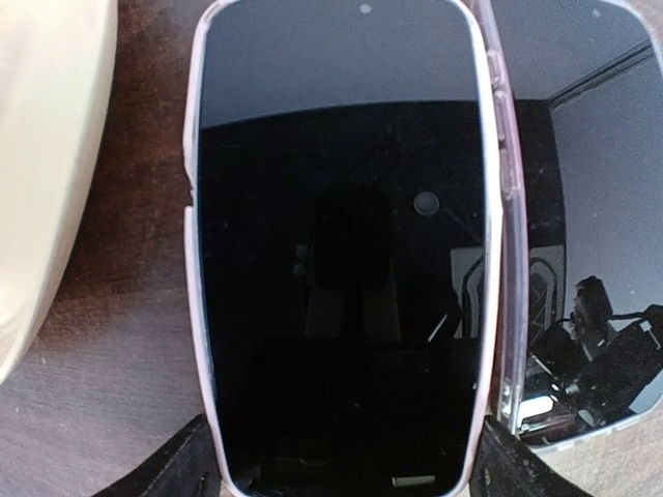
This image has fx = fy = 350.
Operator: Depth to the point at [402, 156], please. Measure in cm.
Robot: 7.9
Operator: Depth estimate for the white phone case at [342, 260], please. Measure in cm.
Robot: 8.0
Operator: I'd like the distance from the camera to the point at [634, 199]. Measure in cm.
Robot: 7.9
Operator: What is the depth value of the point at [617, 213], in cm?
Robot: 8.0
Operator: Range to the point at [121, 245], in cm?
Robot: 9.2
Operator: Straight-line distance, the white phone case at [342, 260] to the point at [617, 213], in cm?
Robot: 8.2
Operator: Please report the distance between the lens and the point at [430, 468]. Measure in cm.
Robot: 8.4
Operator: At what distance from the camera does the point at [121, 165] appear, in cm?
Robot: 9.0
